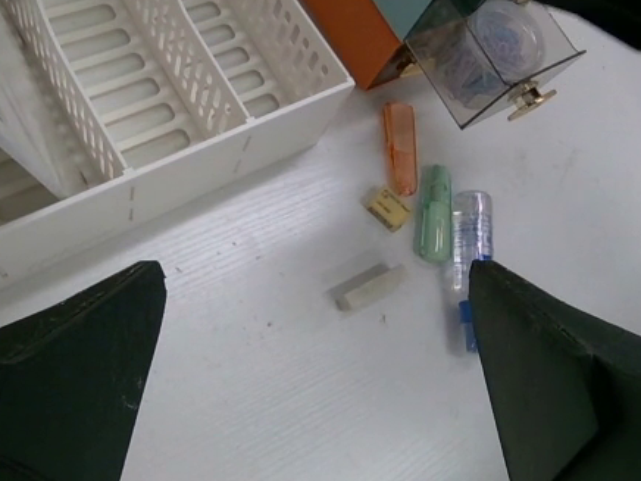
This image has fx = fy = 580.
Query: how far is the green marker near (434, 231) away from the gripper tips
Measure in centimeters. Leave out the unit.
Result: 32.5
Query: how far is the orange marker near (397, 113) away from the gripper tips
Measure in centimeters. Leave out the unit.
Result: 36.0
